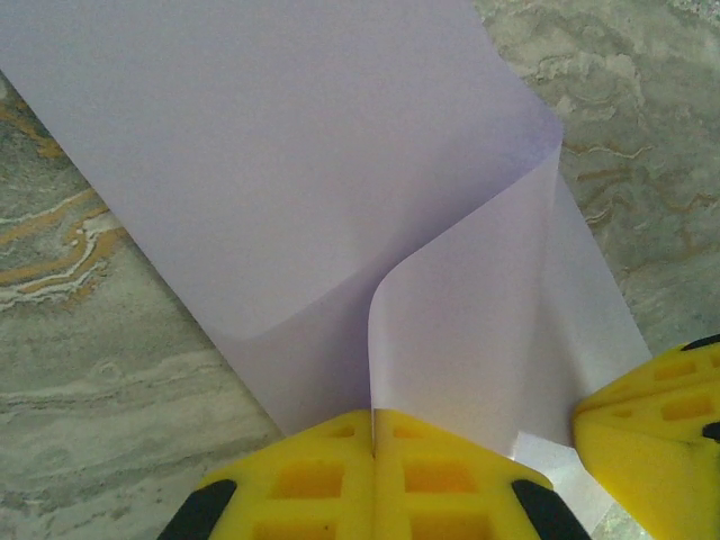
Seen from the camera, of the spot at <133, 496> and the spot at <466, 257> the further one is the spot at <466, 257>.
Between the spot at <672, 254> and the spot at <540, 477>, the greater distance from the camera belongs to the spot at <672, 254>.
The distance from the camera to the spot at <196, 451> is 85 millimetres.
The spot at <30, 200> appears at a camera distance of 76 millimetres.
